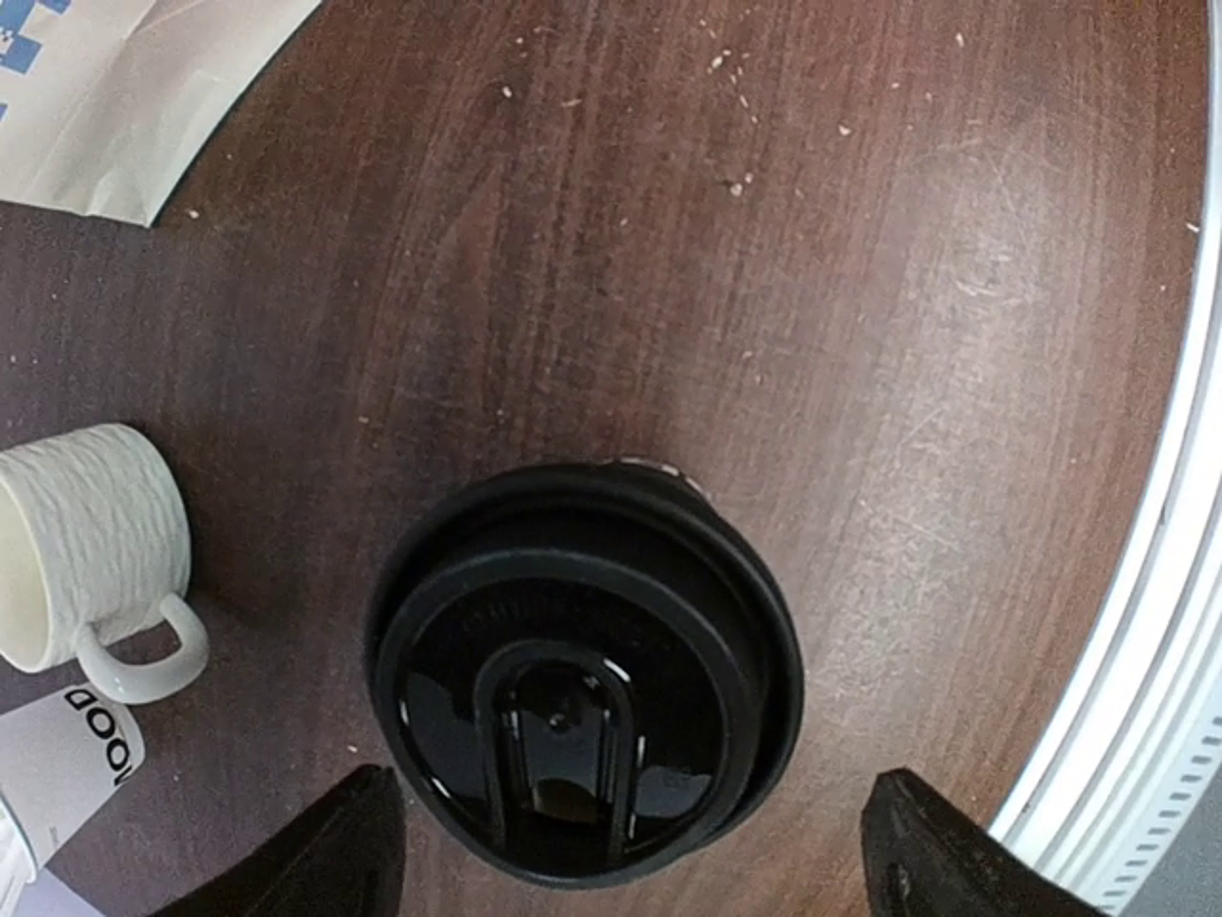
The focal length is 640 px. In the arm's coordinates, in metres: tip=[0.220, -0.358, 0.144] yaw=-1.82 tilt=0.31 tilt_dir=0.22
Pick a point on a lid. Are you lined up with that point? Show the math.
Lid: pixel (587, 667)
Where the gripper would land: (644, 770)
Gap right in the image ≈ -0.009 m
Gap up in the image ≈ 0.020 m
Image right, in the arm's axes = (cos(yaw), sin(yaw)) = (cos(-1.82), sin(-1.82)) = (-0.247, -0.969)
Image up, in the arm's axes = (-sin(yaw), cos(yaw)) = (0.969, -0.247)
Move = gap right × image right + gap up × image up = -0.009 × (-0.247, -0.969) + 0.020 × (0.969, -0.247) = (0.022, 0.004) m
Target = tip + move = (0.220, -0.358) + (0.022, 0.004) = (0.242, -0.354) m
Length of the move = √(0.022² + 0.004²) = 0.022 m
Lined up (within 0.02 m)? 0.022 ≥ 0.02, so no
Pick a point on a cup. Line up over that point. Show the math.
Cup: pixel (100, 749)
Where the gripper would land: (644, 770)
Gap right in the image ≈ -0.310 m
Gap up in the image ≈ -0.121 m (measured parallel to the ground, though from here the point appears above the landing spot)
Image right, in the arm's axes = (cos(yaw), sin(yaw)) = (cos(-1.82), sin(-1.82)) = (-0.247, -0.969)
Image up, in the arm's axes = (-sin(yaw), cos(yaw)) = (0.969, -0.247)
Move = gap right × image right + gap up × image up = -0.310 × (-0.247, -0.969) + (-0.121) × (0.969, -0.247) = (-0.041, 0.330) m
Target = tip + move = (0.220, -0.358) + (-0.041, 0.330) = (0.179, -0.028) m
Length of the move = √((-0.041)² + 0.330²) = 0.333 m
Lined up already (within 0.02 m)? 0.333 ≥ 0.02, so no
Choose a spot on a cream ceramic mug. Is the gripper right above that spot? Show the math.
Cream ceramic mug: pixel (96, 535)
Where the gripper would land: (644, 770)
Gap right in the image ≈ -0.226 m
Gap up in the image ≈ 0.014 m
Image right, in the arm's axes = (cos(yaw), sin(yaw)) = (cos(-1.82), sin(-1.82)) = (-0.247, -0.969)
Image up, in the arm's axes = (-sin(yaw), cos(yaw)) = (0.969, -0.247)
Move = gap right × image right + gap up × image up = -0.226 × (-0.247, -0.969) + 0.014 × (0.969, -0.247) = (0.069, 0.216) m
Target = tip + move = (0.220, -0.358) + (0.069, 0.216) = (0.289, -0.142) m
Length of the move = √(0.069² + 0.216²) = 0.227 m
Lined up (within 0.02 m)? 0.227 ≥ 0.02, so no
